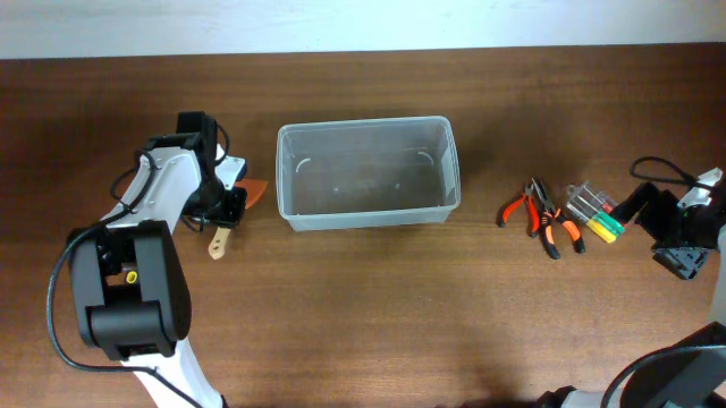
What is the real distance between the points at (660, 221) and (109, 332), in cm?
69.7
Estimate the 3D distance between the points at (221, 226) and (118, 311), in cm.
36.0
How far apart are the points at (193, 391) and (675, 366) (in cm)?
50.2
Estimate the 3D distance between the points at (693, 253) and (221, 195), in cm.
68.9
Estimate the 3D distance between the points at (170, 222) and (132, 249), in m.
0.058
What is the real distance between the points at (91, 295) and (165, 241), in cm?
8.6
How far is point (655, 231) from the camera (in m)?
0.712
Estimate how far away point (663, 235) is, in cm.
70.7
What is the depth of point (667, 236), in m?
0.699
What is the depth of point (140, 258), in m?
0.492
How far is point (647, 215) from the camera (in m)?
0.713
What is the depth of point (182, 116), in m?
0.768
